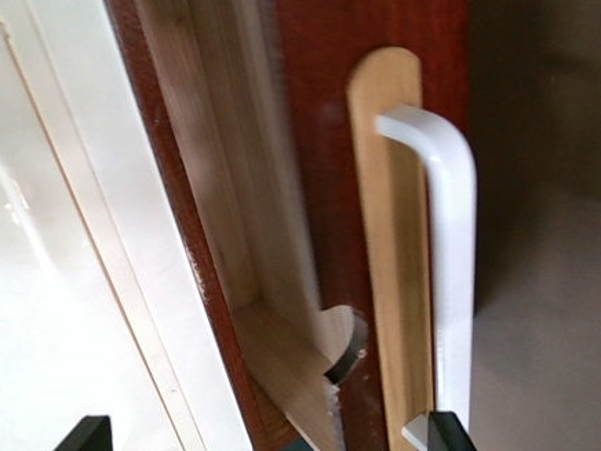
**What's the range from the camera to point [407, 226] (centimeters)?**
20.4 cm

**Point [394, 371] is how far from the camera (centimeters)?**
24.0 cm

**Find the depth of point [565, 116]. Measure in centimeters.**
29.4 cm

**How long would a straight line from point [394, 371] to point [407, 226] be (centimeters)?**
7.4 cm

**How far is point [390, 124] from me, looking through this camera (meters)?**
0.175 m

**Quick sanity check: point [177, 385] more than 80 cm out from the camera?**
No

